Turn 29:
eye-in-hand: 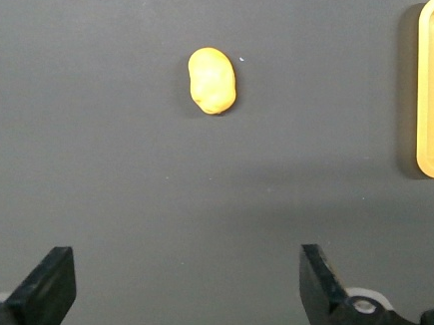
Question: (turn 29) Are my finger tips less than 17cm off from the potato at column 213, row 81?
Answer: No

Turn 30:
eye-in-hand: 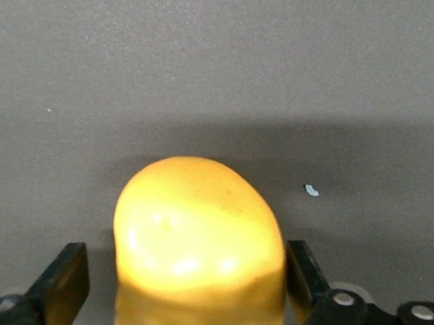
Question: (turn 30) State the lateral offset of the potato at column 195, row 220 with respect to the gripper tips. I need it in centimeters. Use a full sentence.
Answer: The TCP must translate sideways to align with the potato at column 195, row 220, by 0.5cm to the right.

